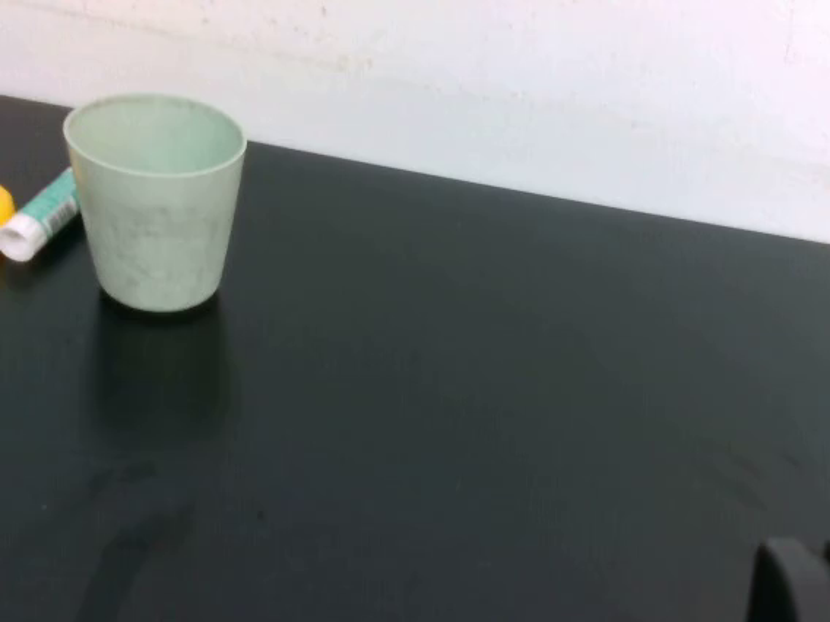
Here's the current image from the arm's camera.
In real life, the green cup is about 10.9 centimetres long.
